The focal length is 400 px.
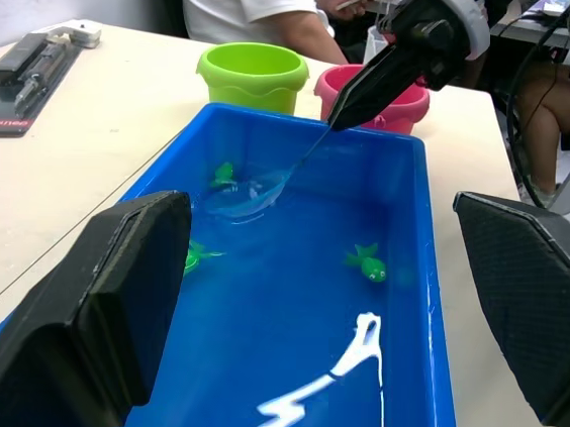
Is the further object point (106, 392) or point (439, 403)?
point (439, 403)

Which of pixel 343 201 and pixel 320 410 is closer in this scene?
pixel 320 410

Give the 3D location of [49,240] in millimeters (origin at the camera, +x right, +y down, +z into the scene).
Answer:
(-191, 22, 324)

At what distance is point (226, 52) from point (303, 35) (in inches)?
18.12

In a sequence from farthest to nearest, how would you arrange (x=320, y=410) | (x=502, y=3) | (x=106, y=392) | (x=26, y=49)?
1. (x=26, y=49)
2. (x=502, y=3)
3. (x=320, y=410)
4. (x=106, y=392)

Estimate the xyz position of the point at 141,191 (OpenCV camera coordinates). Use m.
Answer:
(-0.088, -0.014, 0.247)

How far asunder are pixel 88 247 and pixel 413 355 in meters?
0.17

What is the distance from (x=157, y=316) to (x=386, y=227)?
0.28 metres

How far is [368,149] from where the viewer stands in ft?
1.03

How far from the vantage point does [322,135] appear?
0.32 metres

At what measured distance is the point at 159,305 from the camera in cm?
7.6

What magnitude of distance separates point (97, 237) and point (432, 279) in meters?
0.18

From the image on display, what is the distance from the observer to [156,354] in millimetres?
75

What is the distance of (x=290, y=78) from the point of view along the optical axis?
1.253 ft

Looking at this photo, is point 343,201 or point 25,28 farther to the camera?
point 25,28

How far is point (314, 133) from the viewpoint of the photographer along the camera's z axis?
1.067 feet

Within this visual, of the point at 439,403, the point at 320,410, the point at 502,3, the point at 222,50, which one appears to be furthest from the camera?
the point at 222,50

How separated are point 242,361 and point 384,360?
85mm

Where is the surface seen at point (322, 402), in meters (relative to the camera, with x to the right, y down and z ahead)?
(0.021, 0.105, 0.216)

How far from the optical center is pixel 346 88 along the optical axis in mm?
305

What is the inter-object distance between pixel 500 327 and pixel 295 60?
412 millimetres

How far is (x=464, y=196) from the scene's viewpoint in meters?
0.10

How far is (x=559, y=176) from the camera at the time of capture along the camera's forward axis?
1.40m
